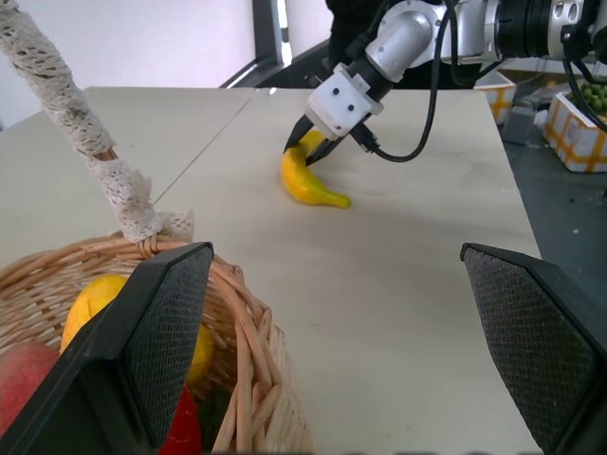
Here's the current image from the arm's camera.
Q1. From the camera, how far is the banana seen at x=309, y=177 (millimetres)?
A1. 387 mm.

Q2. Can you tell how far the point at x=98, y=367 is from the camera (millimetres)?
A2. 57 mm.

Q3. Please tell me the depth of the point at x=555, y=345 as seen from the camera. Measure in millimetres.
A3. 65 mm.

